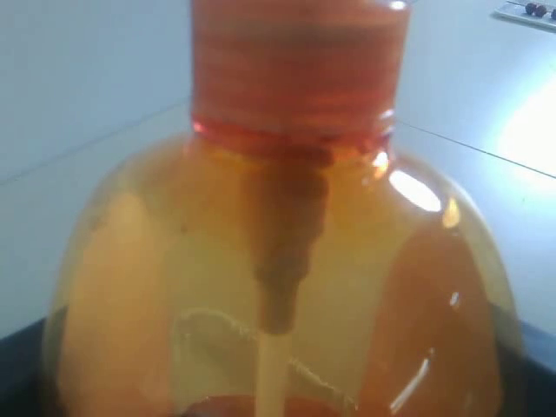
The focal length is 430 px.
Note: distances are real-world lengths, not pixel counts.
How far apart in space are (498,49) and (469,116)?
272mm

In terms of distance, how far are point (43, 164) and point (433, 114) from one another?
1.449 ft

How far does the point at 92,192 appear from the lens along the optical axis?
39.2 centimetres

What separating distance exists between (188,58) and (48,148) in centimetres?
18.7

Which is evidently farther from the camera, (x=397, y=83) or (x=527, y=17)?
(x=527, y=17)

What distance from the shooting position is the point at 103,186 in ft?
1.303

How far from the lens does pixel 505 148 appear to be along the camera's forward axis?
47.3cm

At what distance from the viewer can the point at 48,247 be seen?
338mm

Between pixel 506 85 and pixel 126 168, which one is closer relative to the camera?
pixel 126 168

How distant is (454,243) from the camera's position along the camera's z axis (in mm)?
352

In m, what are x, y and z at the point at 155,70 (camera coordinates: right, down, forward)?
(-0.135, -0.132, 0.479)

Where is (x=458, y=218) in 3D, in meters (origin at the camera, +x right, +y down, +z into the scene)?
(0.159, 0.026, 0.376)

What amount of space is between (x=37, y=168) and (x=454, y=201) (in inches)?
15.60

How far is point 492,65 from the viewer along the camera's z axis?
2.173 feet

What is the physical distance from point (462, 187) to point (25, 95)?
0.408m

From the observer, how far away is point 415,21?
829mm

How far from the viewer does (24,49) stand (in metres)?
0.361

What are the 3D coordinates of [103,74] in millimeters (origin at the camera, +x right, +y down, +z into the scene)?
(-173, -115, 431)

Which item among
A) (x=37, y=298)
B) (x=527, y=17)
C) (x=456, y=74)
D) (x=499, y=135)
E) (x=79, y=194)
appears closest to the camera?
(x=37, y=298)

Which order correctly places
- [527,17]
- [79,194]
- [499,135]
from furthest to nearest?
[527,17] > [499,135] > [79,194]

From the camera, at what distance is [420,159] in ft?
1.478

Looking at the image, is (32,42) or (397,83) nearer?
(32,42)

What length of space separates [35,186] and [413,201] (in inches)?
13.63
